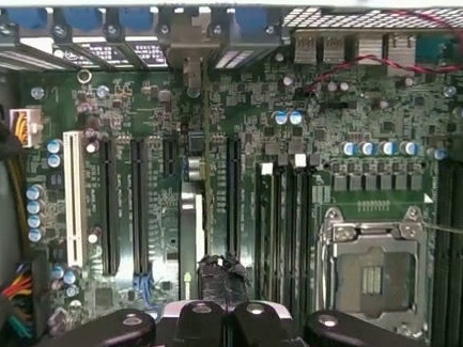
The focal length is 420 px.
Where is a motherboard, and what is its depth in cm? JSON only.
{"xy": [288, 173], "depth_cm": 27.6}
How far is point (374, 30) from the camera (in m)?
0.239
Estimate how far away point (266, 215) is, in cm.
27.2
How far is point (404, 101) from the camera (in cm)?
27.9
